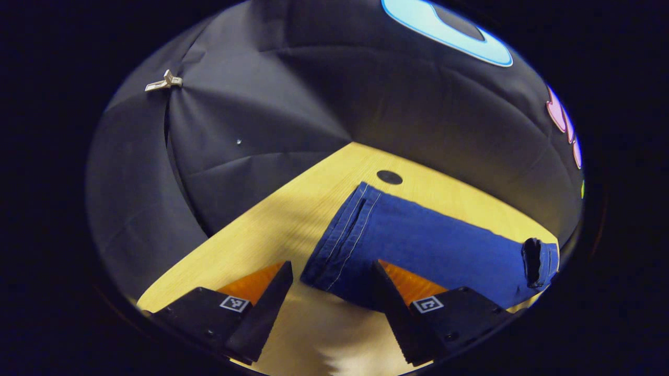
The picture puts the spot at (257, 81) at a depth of 27.3 centimeters.
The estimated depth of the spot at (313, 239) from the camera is 15.3 centimeters.
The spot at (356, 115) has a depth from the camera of 34.0 centimeters.
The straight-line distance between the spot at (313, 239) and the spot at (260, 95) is 36.4 centimeters.
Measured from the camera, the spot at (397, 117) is 30.1 centimeters away.
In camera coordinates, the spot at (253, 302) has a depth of 6.5 centimeters.
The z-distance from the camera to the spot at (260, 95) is 29.7 centimeters.
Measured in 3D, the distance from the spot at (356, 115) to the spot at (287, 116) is 16.1 centimeters.
